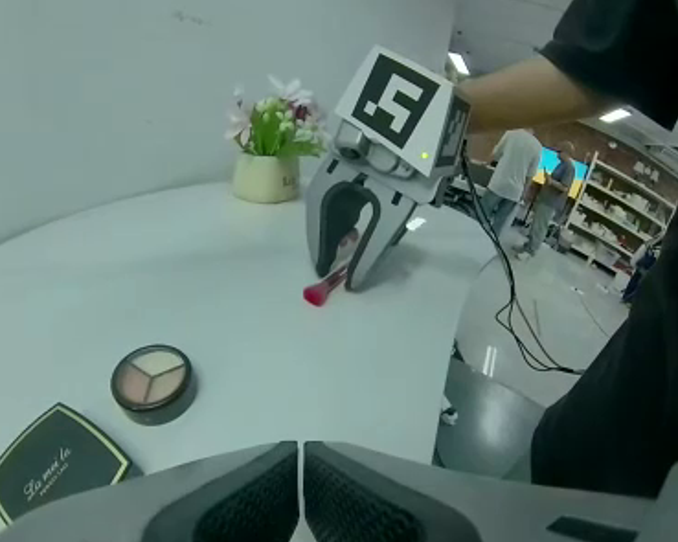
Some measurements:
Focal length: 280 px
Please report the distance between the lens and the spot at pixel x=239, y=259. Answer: Depth: 29.0 centimeters.
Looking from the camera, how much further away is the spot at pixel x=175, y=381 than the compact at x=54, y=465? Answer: It's 6.5 centimeters farther away.
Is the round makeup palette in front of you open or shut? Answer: Its coloured powders are visible, so it looks open or has a clear lid.
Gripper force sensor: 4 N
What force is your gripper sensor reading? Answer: My gripper force sensor reads 4 N.
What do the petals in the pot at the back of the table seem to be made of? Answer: Fabric or plastic, likely artificial
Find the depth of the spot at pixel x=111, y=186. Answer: About 36.8 centimeters from the camera.
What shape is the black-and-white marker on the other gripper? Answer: Square
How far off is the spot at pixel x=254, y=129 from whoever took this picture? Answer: 39.1 centimeters.
